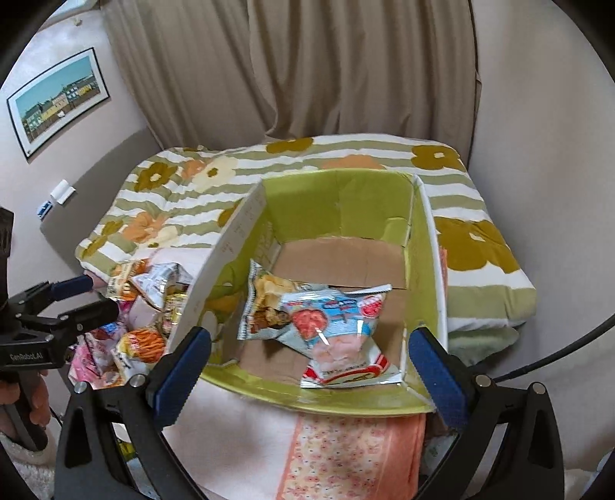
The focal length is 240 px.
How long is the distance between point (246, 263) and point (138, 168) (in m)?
1.473

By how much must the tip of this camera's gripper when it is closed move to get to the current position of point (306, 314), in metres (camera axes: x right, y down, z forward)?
(-0.003, 0.015, 0.097)

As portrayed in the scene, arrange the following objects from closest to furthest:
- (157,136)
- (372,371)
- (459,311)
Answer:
1. (372,371)
2. (459,311)
3. (157,136)

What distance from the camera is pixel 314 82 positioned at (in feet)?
3.238

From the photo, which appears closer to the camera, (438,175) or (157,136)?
(438,175)

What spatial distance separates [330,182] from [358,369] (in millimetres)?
265

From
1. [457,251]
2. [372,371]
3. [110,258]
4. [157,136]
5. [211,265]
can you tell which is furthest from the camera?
[157,136]

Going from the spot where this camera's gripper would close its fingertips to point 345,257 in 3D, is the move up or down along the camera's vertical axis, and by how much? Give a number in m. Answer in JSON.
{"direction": "up", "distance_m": 0.044}

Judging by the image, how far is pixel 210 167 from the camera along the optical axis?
3.714 feet

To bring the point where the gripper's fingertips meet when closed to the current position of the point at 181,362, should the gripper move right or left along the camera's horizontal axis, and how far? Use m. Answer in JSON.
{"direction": "left", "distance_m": 0.050}

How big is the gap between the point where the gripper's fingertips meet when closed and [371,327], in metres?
0.102

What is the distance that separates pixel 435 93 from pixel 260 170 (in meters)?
1.020

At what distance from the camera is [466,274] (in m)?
0.433

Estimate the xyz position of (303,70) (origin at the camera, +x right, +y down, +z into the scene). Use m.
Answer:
(-0.021, -1.000, 0.934)

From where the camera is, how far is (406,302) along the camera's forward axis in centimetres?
28.9

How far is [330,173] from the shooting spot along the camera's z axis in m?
0.340

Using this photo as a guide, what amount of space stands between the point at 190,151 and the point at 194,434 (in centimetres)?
167.7

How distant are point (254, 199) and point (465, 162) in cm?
125.3

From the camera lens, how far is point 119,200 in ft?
3.397

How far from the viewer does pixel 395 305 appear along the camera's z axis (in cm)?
29.1

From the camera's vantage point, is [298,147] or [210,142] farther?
[210,142]

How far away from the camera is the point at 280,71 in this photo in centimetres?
94.6

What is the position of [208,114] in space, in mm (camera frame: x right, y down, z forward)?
(-679, -1010, 1283)

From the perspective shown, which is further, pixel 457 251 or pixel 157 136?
pixel 157 136

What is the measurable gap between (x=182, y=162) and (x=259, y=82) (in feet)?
2.273

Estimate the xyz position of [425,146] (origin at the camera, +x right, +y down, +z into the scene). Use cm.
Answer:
(54.4, -53.0, 89.6)

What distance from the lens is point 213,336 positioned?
0.837 ft
